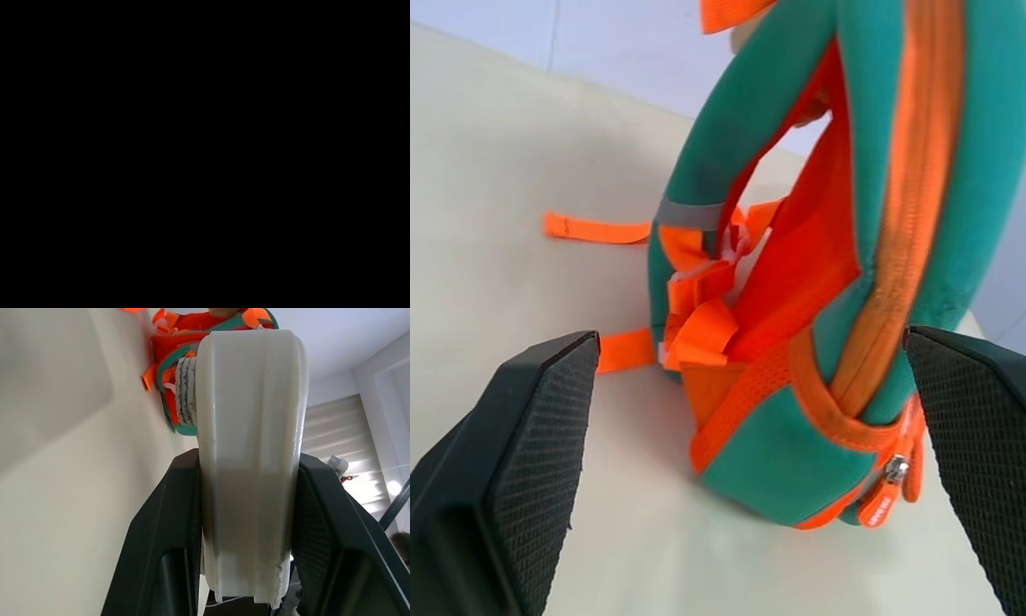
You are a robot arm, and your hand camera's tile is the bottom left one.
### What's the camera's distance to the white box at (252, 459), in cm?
7.5 centimeters.

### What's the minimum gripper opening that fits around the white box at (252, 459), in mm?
25 millimeters.

